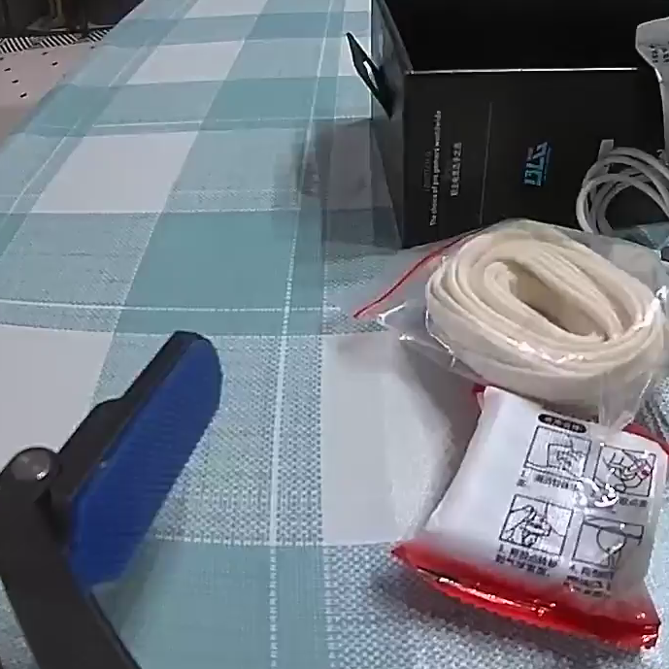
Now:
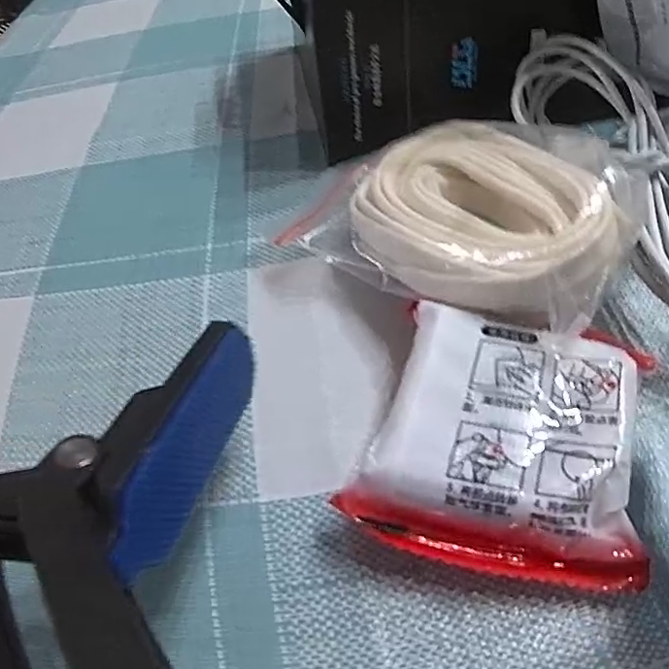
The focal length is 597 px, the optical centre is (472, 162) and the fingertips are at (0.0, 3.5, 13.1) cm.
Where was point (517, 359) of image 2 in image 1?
[567, 445]
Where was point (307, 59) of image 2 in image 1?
[387, 140]
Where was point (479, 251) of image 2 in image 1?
[543, 349]
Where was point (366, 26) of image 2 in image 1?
[452, 125]
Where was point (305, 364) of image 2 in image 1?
[371, 428]
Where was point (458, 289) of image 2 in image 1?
[522, 380]
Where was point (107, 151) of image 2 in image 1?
[187, 201]
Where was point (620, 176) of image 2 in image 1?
out of view
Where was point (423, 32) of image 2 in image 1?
[503, 134]
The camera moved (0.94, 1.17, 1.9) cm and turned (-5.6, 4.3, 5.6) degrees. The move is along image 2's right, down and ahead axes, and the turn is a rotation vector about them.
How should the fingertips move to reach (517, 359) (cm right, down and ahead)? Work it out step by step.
In image 1: (567, 445)
Lens distortion: too large to triangulate
Estimated depth ≈ 12.0 cm
Right of the camera = (x − centre x) × depth / focal length = (517 − 472) × 12.0 / 597 = 0.9 cm
Down from the camera = (y − centre y) × depth / focal length = (359 − 162) × 12.0 / 597 = 4.0 cm
Offset = (right, down, depth) − fingertips = (0.9, 4.0, 12.0) − (0.0, 3.5, 13.1) = (0.9, 0.5, -1.1) cm
Between the fingers? yes
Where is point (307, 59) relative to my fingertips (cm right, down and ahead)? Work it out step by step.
In image 1: (387, 140)
Lens distortion: too large to triangulate
Estimated depth ≈ 22.6 cm
Right of the camera ≈ -6.5 cm
Down from the camera ≈ -4.0 cm
Offset = (right, down, depth) − fingertips = (-6.5, -4.0, 22.6) − (0.0, 3.5, 13.1) = (-6.5, -7.5, 9.5) cm
Between the fingers? no
